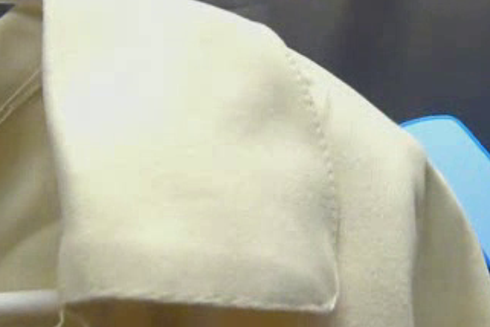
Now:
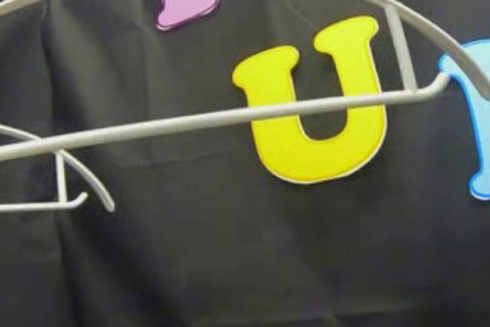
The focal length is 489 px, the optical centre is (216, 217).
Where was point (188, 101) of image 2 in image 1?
hidden
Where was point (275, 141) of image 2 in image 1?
hidden
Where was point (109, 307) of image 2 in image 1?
out of view
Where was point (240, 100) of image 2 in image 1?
hidden
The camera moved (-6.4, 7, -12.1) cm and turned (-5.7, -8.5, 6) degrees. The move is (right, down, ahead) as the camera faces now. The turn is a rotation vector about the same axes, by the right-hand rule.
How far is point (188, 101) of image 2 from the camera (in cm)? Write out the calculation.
Match in image 1: hidden, so can't triangulate
Estimated depth ~ 97.4 cm
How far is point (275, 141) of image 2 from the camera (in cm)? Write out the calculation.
Match in image 1: hidden, so can't triangulate
Estimated depth ~ 84.2 cm
